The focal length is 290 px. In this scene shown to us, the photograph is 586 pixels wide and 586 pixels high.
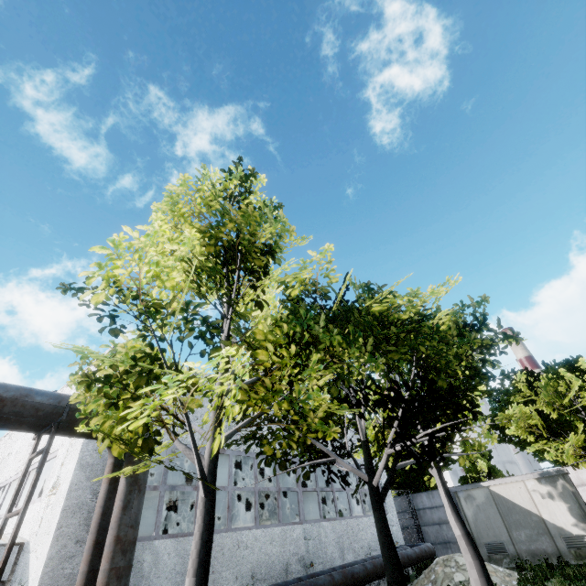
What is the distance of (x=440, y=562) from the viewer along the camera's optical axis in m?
12.6

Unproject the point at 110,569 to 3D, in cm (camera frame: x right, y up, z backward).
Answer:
(-354, -534, -567)

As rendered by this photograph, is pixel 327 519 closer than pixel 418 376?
No

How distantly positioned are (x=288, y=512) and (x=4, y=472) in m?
18.3

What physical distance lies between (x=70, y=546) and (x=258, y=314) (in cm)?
696

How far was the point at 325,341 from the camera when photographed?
5.09 metres

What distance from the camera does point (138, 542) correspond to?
7875 millimetres

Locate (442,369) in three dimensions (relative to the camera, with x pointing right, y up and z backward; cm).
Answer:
(349, -178, -682)

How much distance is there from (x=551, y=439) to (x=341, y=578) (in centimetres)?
1215

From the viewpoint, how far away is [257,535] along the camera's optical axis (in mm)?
10555

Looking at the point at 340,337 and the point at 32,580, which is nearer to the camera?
the point at 340,337

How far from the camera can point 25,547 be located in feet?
24.6

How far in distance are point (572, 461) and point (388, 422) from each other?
1263 centimetres

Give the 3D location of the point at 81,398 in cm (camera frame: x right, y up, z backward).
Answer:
(-345, -172, -477)

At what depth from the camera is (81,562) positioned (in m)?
6.26

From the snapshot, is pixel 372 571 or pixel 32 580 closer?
pixel 32 580

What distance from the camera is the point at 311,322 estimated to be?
5.35m

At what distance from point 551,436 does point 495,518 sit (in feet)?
17.0

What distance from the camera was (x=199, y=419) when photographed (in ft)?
36.0

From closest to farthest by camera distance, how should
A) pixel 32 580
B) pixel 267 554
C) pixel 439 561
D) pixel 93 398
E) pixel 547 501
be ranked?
pixel 93 398 < pixel 32 580 < pixel 267 554 < pixel 439 561 < pixel 547 501

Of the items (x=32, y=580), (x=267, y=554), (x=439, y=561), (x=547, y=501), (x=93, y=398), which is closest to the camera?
(x=93, y=398)

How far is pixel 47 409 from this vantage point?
6.06 meters

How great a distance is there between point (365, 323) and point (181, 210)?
15.6ft
